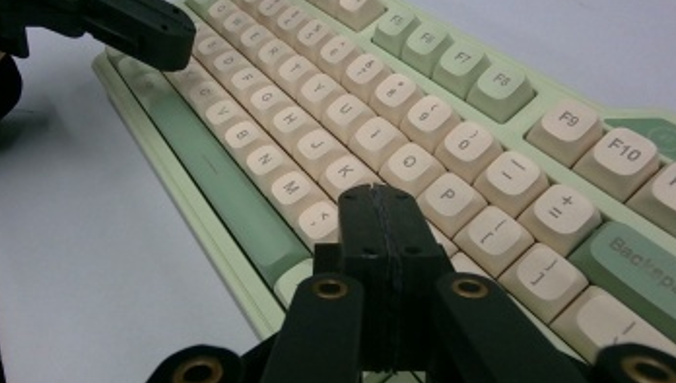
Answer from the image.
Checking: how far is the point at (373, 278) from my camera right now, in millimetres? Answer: About 77 millimetres.
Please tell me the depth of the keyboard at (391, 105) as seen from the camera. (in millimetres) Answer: Close to 166 millimetres.
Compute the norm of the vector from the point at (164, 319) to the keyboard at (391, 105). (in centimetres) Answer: Best guess: 12.6 centimetres.
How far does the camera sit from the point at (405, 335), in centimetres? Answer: That's 7.7 centimetres.
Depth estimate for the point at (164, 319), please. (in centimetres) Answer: Estimated at 17.1 centimetres.
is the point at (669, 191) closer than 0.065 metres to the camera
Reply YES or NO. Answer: NO
